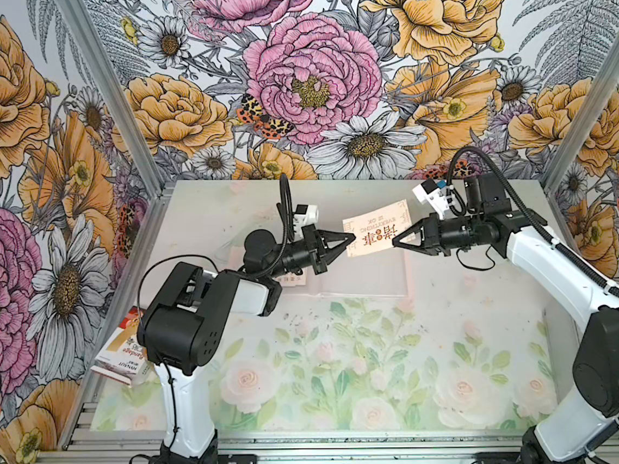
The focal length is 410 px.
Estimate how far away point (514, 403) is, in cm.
84.0
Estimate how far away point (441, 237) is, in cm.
75.6
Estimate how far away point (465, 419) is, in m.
0.823
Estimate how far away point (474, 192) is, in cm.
72.7
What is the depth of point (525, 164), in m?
1.240
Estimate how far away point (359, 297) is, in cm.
99.6
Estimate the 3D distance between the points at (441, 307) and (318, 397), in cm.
35.5
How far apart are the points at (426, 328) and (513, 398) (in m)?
0.222
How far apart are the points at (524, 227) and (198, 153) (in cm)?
91.3
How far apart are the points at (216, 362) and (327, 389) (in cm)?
24.7
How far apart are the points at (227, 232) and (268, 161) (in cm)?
24.5
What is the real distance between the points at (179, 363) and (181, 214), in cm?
71.5
